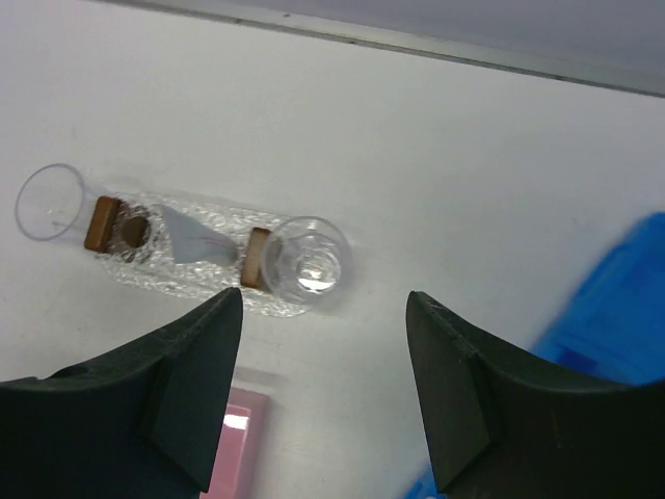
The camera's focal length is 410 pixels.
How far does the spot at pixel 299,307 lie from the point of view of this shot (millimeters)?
Around 468 mm.
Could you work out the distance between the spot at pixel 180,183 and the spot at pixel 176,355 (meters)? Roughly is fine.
Roughly 0.46 m.
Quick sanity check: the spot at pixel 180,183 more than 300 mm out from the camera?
Yes.
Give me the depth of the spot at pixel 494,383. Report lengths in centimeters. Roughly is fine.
Estimated at 7 cm.
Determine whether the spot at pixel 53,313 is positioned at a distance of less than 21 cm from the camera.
No.
